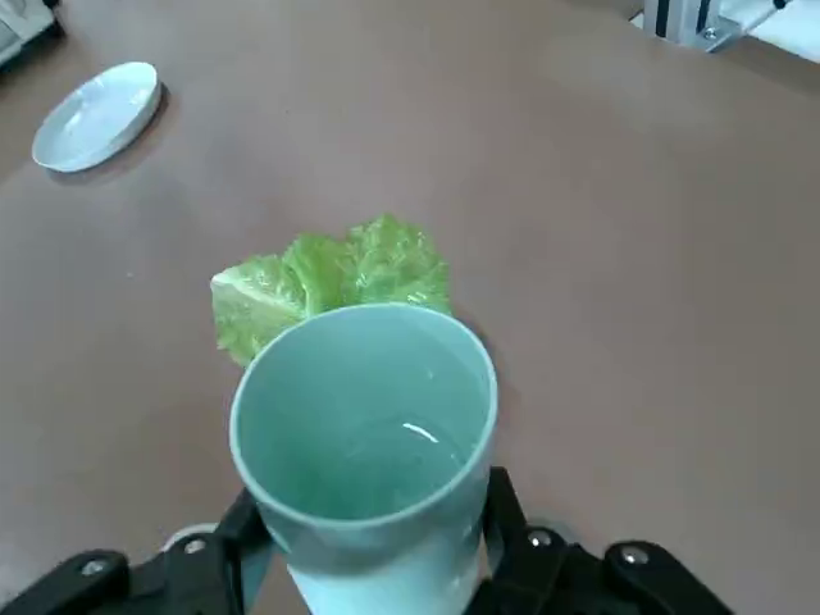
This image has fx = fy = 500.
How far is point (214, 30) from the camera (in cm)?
64.8
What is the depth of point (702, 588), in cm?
8.7
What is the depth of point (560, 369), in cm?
29.3
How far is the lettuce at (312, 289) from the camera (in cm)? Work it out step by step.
Actual size ≈ 15.2 cm
Opposite edges: (213, 315), (441, 257)
Size in pixels = √((441 − 213)² + (315 − 257)²) = 235 px
Distance from the camera = focal length × actual size ÷ size in pixels = 500 × 15.2 ÷ 235 = 32.3 cm
